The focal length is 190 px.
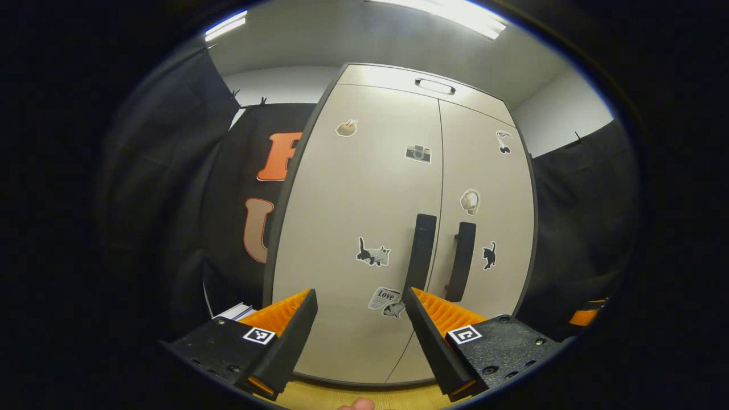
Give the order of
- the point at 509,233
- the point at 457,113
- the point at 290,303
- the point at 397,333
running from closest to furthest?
the point at 290,303 → the point at 397,333 → the point at 509,233 → the point at 457,113

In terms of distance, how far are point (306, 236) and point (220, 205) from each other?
670 millimetres

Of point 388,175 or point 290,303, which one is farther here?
point 388,175

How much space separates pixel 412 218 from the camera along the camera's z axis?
0.893 ft

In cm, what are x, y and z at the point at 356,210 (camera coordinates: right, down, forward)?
(-1.0, 0.5, 27.2)

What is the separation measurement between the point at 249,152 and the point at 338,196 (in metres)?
0.75

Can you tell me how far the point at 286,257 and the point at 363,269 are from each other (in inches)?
4.67

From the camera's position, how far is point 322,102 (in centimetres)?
32.7

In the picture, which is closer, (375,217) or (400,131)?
(375,217)

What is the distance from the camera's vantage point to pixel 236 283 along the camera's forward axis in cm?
62.3

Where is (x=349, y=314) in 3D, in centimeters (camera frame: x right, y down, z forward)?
(-2.1, 18.6, 23.7)

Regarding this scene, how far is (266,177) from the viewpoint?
2.327 ft

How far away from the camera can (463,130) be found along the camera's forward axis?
32.0 cm

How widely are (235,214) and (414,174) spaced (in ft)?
2.48

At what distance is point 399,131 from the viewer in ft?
1.01

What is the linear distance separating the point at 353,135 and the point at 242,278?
31.50 inches

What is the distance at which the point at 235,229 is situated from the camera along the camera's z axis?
0.65 metres

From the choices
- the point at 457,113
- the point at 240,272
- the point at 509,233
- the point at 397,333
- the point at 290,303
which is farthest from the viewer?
the point at 240,272

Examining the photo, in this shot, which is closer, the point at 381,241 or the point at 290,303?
the point at 290,303

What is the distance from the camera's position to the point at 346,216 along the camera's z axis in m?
0.27

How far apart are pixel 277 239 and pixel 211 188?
0.67m

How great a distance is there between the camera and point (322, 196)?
0.28m

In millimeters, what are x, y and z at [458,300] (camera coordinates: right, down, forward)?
(148, 164, 222)
